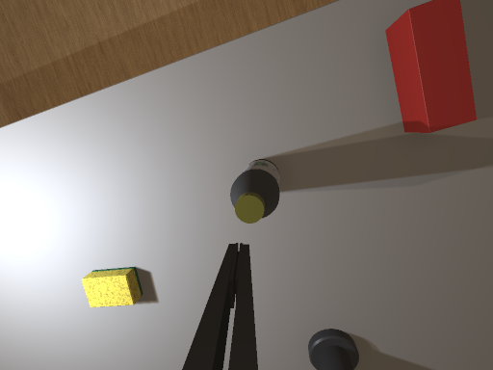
Determine whether the bottle is within 30 cm of the end-effector fingertips. yes
Figure out the distance from the fingertips to the block @ (x=431, y=66). 32.9 cm
Quick one: gripper-relative move to the sponge @ (x=113, y=287), all three components? left: 25.9 cm, down: 22.1 cm, forward: 26.8 cm
Tell the distance of the fingers tips to the spot at pixel (x=285, y=318). 39.5 cm
Verify: TCP axis passes within 4.1 cm of the spot at pixel (x=247, y=131). no
